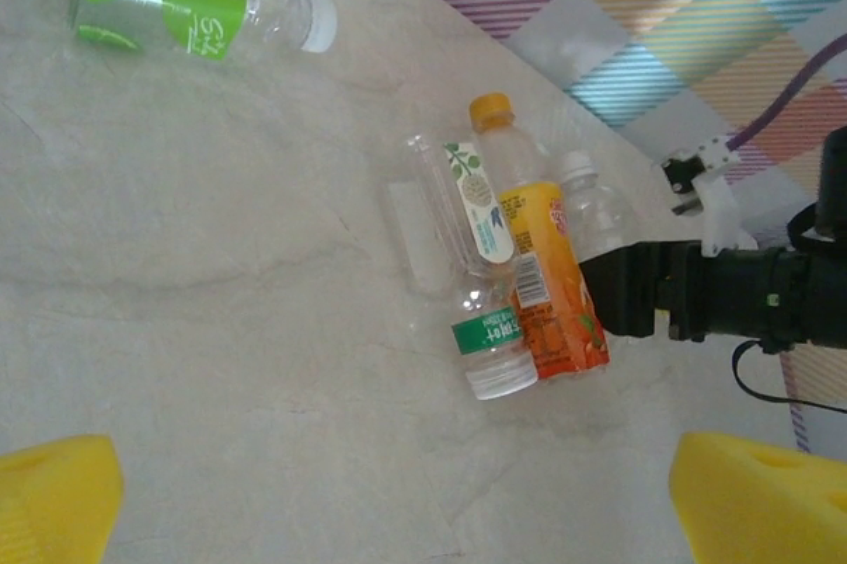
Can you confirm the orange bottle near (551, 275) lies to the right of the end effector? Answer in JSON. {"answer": true}
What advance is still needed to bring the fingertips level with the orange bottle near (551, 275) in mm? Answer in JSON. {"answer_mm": 237}
